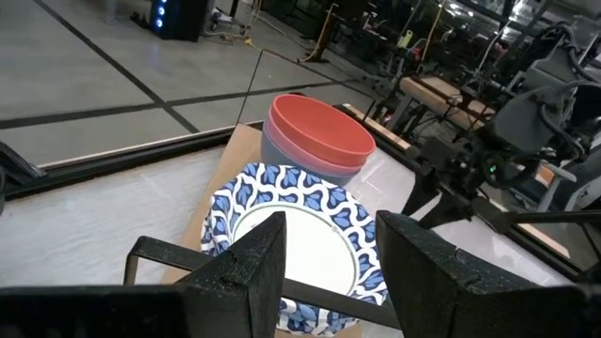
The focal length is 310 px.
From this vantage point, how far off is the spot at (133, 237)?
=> Somewhere near 0.346m.
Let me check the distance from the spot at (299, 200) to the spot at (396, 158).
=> 0.446m
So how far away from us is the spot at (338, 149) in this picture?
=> That's 0.355m.
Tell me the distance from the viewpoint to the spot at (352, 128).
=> The camera is 0.446m from the spot at (352, 128).
